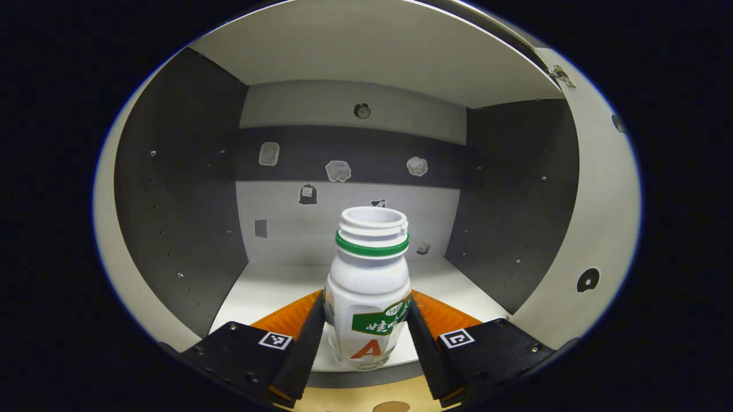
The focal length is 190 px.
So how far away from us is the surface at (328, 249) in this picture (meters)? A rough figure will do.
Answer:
0.38 m
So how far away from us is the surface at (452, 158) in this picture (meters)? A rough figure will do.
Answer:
0.38 m
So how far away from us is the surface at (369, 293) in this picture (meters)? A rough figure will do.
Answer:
0.08 m
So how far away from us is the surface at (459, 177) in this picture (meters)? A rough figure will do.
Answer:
0.40 m
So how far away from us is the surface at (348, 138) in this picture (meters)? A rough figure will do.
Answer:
0.32 m
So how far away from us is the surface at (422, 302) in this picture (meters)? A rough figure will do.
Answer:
0.11 m
